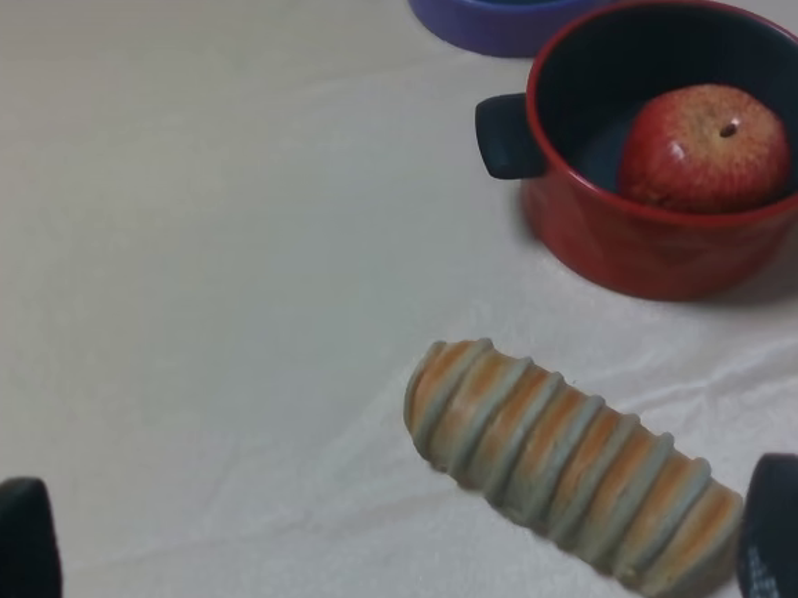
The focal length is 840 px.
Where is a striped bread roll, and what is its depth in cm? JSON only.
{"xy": [572, 468], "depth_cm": 33.9}
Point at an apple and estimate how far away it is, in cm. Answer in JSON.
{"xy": [707, 148], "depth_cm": 38.0}
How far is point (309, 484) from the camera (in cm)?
38.6
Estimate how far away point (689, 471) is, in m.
0.34
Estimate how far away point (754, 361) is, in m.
0.40
